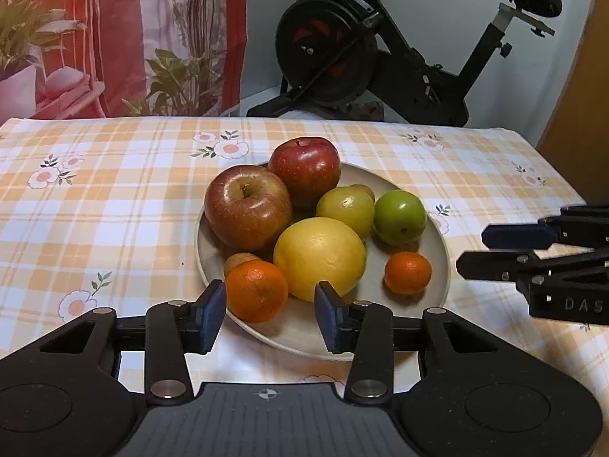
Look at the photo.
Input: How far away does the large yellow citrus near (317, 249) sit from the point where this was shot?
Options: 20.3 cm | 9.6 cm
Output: 20.3 cm
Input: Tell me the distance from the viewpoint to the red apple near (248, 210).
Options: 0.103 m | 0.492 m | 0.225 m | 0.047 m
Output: 0.225 m
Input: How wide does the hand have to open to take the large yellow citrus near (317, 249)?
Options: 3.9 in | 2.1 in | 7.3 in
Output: 2.1 in
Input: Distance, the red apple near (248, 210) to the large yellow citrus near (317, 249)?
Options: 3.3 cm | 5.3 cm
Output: 5.3 cm
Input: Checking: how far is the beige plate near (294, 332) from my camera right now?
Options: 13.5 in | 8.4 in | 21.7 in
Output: 8.4 in
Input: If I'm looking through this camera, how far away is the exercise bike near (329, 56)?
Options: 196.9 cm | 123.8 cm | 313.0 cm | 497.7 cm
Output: 123.8 cm
